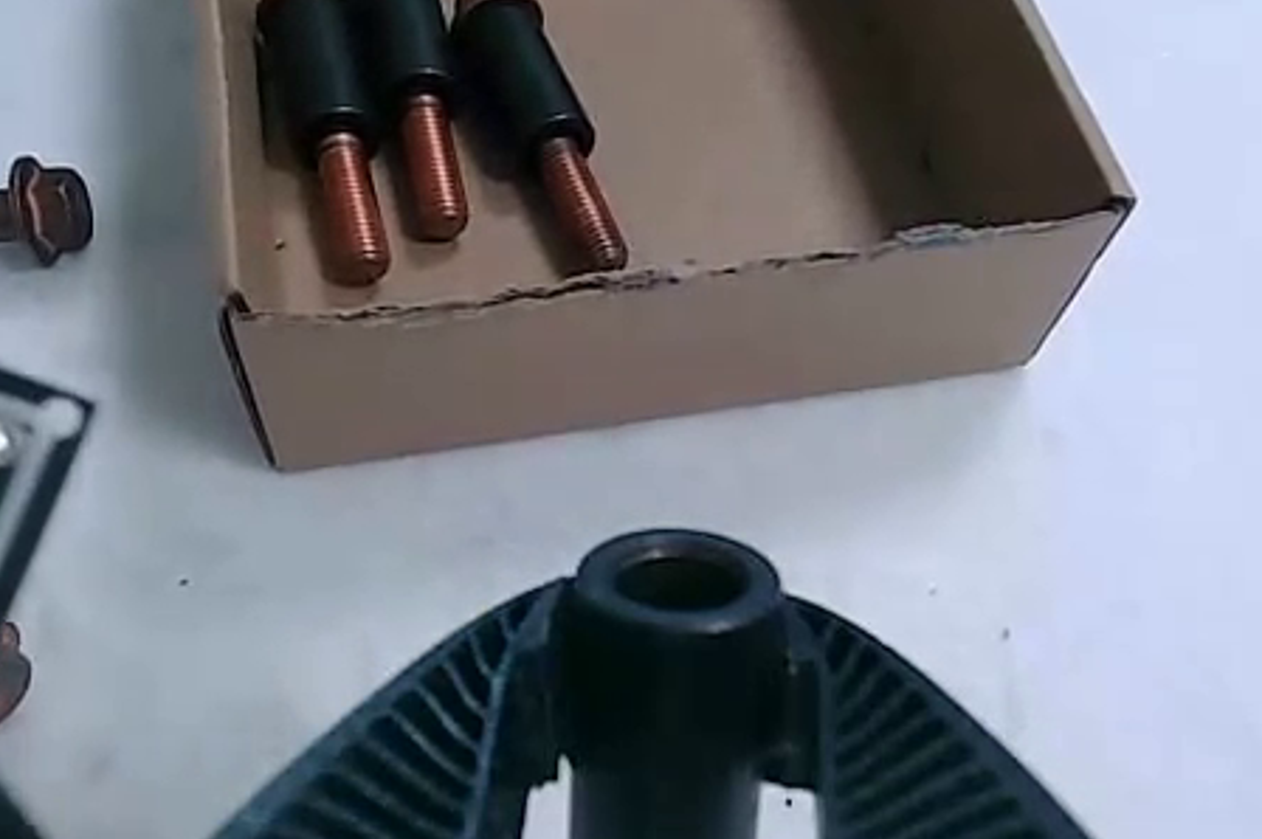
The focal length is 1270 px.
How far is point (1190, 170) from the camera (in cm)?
29.8
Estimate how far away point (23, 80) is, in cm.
26.6
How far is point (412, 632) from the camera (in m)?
0.213
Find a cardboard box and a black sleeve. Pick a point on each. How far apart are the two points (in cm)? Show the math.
Cardboard box: pixel (649, 347), depth: about 21.6 cm
Black sleeve: pixel (677, 761), depth: about 12.3 cm
Offset across the image: about 4.6 cm
Depth offset = 21.6 - 12.3 = 9.3 cm
Total distance = sqrt(offset across the image^2 + depth offset^2) = sqrt(4.6^2 + 9.3^2) = 10.4 cm
